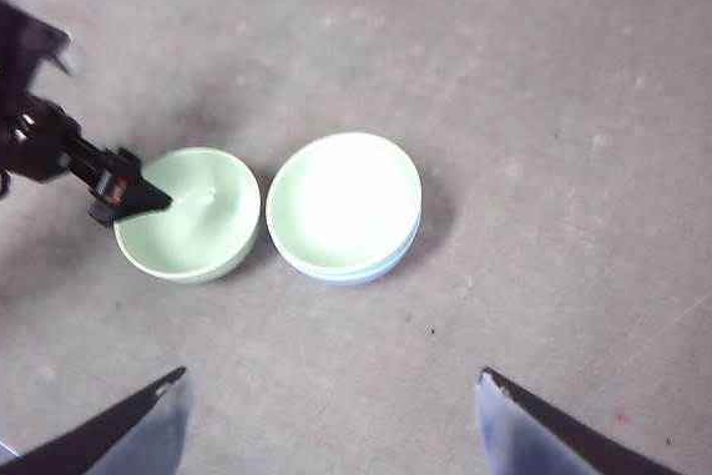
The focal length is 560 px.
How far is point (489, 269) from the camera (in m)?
0.502
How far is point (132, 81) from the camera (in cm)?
65.4
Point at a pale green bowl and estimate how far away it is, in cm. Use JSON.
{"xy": [196, 241], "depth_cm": 54.9}
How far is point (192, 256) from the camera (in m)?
0.536
